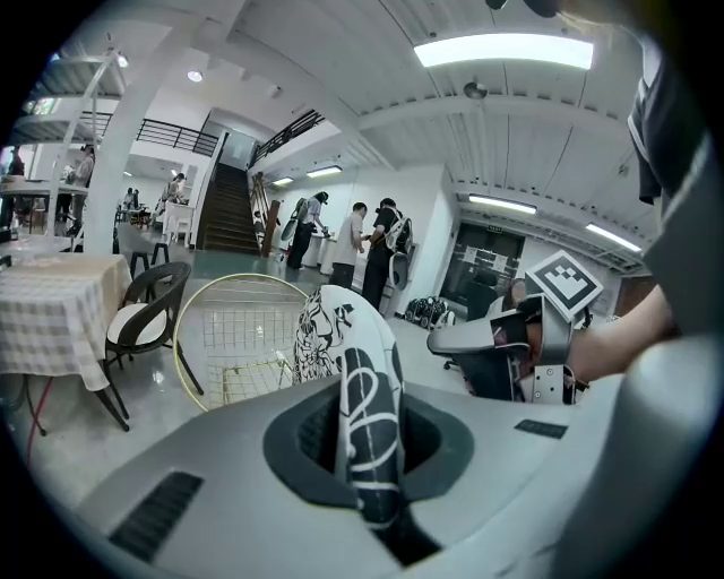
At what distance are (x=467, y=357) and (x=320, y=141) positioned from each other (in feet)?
11.36

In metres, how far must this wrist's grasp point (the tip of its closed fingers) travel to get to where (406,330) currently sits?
2.42

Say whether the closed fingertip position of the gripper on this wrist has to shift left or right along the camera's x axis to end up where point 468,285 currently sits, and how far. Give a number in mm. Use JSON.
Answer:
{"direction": "right", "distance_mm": 1160}

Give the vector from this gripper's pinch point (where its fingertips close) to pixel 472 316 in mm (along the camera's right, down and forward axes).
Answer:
(1140, 247, 1442)

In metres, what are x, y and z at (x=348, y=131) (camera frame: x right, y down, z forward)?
(-0.160, -2.212, 1.925)

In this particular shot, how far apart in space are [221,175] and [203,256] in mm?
3851

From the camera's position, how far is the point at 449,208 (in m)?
3.10

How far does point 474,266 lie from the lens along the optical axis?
167.95 inches

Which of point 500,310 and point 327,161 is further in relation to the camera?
point 327,161

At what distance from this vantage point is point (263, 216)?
3536 millimetres

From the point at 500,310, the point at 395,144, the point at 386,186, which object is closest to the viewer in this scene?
the point at 500,310

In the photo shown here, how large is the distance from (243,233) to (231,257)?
1135 mm

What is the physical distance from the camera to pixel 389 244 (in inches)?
71.43

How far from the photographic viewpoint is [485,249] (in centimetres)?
406.7

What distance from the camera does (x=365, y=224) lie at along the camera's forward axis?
318.5 cm

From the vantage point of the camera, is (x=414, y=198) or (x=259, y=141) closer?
(x=414, y=198)

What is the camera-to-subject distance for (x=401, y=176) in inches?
108.38

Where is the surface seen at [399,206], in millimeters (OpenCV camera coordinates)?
(693, -1411, 2778)

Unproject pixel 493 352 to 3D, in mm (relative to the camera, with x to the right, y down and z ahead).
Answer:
(128, 63, 133)

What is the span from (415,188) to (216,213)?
4.31 metres

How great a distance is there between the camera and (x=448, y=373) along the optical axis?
150.9 cm

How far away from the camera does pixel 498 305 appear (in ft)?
4.13

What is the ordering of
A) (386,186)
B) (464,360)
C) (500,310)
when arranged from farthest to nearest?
(386,186) > (500,310) > (464,360)

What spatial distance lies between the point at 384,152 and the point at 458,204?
7.824 feet

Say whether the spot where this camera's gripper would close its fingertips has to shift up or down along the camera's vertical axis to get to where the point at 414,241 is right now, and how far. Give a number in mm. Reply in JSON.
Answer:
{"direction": "up", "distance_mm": 791}

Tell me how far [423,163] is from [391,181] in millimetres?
660

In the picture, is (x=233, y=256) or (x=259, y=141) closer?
(x=233, y=256)
